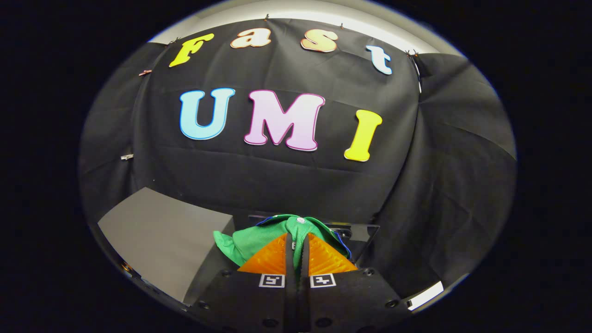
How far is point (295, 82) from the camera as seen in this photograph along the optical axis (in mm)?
573

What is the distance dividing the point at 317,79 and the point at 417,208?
911 millimetres

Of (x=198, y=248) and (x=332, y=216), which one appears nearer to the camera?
(x=198, y=248)

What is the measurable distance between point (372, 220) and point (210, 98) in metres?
1.237

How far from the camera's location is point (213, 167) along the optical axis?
2.276 ft

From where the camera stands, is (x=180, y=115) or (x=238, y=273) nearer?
(x=238, y=273)

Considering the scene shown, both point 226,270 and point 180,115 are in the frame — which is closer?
point 226,270

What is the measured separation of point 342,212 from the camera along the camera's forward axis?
830mm

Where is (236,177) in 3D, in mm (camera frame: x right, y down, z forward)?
(-318, 28, 722)

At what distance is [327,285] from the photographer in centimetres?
5.5

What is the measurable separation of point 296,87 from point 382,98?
446 mm

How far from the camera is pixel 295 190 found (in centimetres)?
76.4

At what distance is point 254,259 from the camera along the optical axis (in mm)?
88

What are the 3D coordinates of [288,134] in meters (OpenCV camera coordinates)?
(-0.046, -0.200, 0.663)

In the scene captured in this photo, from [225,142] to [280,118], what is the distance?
0.289 m

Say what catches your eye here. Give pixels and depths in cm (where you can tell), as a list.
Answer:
- dark glossy panel (363,233): 35.3 cm
- green garment (259,236)

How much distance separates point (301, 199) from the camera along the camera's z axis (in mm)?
784

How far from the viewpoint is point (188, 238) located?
0.229 metres
